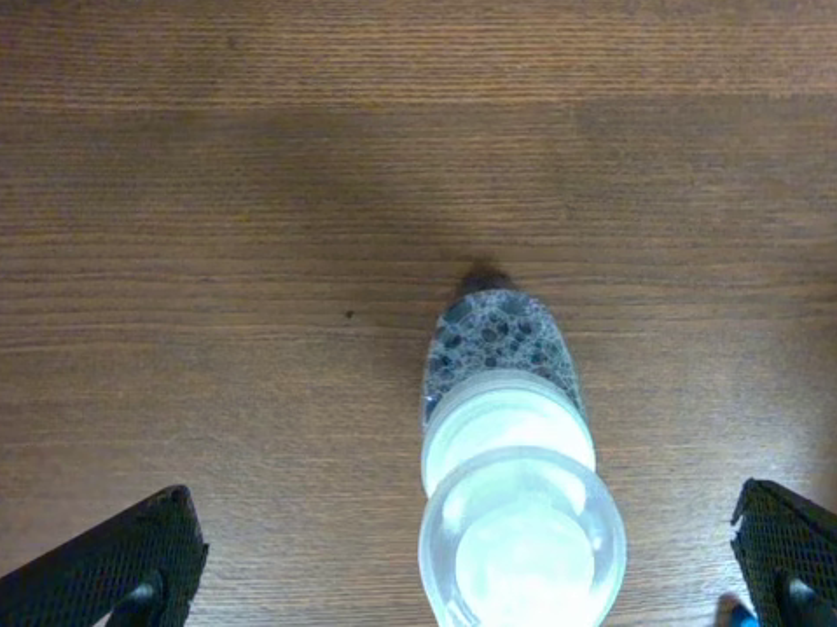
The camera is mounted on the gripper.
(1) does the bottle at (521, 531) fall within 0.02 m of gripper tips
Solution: yes
